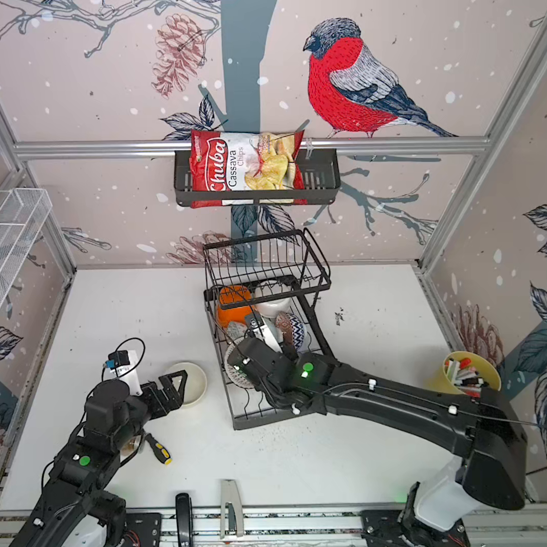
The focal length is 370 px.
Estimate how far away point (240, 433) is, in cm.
87.6
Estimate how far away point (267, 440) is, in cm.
87.1
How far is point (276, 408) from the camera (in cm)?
61.4
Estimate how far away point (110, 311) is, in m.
1.127
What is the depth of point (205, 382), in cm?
89.9
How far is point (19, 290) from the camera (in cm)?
101.0
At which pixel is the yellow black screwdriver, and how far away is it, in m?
(160, 452), 0.835 m
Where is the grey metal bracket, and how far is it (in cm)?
(229, 491), 77.8 cm
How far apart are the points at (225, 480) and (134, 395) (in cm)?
29.4
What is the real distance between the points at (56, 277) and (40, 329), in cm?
19.6
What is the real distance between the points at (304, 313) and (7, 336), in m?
0.795
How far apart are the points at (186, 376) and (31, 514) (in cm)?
33.9
